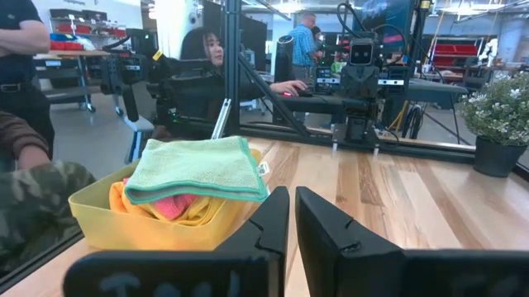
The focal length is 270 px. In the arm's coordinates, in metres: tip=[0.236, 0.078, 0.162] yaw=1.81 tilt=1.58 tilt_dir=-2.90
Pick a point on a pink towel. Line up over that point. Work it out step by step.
Pink towel: at (171, 206)
Where the gripper would land: below the image
Gap right in the image ≈ -0.118 m
Gap up in the image ≈ 0.188 m
Image right, in the arm's axes = (cos(yaw), sin(yaw)) = (cos(1.81), sin(1.81)) = (-0.237, 0.972)
Image up, in the arm's axes = (-sin(yaw), cos(yaw)) = (-0.972, -0.237)
Move = gap right × image right + gap up × image up = -0.118 × (-0.237, 0.972) + 0.188 × (-0.972, -0.237) = (-0.155, -0.159) m
New position = tip + move = (0.236, 0.078) + (-0.155, -0.159) = (0.081, -0.081) m
Distance to move = √((-0.155)² + (-0.159)²) = 0.222 m
Lined up already (within 0.02 m)? 0.222 ≥ 0.02, so no
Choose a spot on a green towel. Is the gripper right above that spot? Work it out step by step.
Green towel: at (207, 167)
Where the gripper would land: below the image
Gap right in the image ≈ -0.085 m
Gap up in the image ≈ 0.243 m
Image right, in the arm's axes = (cos(yaw), sin(yaw)) = (cos(1.81), sin(1.81)) = (-0.237, 0.972)
Image up, in the arm's axes = (-sin(yaw), cos(yaw)) = (-0.972, -0.237)
Move = gap right × image right + gap up × image up = -0.085 × (-0.237, 0.972) + 0.243 × (-0.972, -0.237) = (-0.216, -0.140) m
New position = tip + move = (0.236, 0.078) + (-0.216, -0.140) = (0.020, -0.062) m
Distance to move = √((-0.216)² + (-0.140)²) = 0.257 m
Lined up (within 0.02 m)? 0.257 ≥ 0.02, so no
